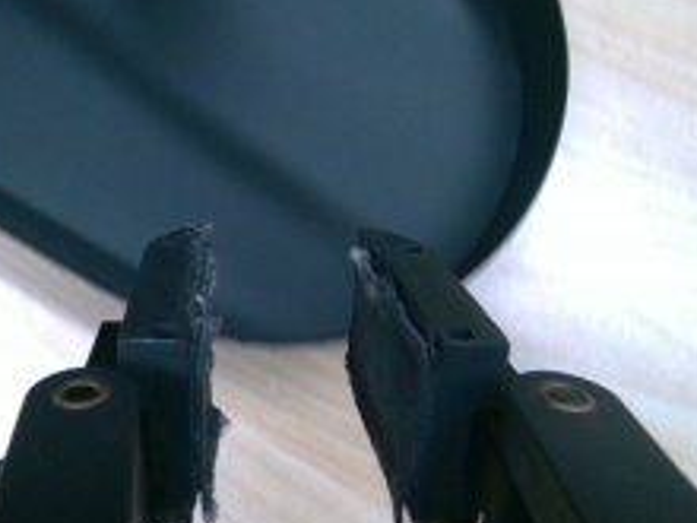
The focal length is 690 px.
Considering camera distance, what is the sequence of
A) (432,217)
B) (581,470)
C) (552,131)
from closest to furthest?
(581,470) → (552,131) → (432,217)

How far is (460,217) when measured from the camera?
0.215 metres

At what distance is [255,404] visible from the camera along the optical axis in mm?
202

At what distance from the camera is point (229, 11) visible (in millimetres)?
212

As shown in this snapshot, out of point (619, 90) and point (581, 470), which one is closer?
point (581, 470)

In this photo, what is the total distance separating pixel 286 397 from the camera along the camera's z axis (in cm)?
20.3

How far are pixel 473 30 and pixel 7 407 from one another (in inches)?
7.19

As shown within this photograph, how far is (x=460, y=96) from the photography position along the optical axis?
0.720 feet

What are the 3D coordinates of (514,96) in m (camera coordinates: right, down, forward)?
(0.049, -0.050, 0.220)

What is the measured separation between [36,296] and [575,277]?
0.162 meters

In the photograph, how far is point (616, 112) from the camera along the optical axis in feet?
0.749

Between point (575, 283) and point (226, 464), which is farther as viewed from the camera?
point (575, 283)

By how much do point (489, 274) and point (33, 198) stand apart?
14.0cm

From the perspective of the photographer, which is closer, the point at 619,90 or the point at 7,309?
the point at 7,309

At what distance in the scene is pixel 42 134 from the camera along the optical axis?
0.201 meters

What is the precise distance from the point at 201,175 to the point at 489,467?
0.148 metres

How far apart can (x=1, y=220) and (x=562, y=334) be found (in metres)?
0.171

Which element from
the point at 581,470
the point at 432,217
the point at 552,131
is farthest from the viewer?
the point at 432,217

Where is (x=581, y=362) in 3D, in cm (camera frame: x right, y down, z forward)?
(6.7, 3.0, 21.7)

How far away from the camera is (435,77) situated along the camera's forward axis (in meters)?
0.219

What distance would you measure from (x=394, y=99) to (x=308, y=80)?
27mm

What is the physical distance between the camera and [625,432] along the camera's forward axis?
0.072m

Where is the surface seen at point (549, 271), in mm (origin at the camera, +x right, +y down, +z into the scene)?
(58, 3, 219)
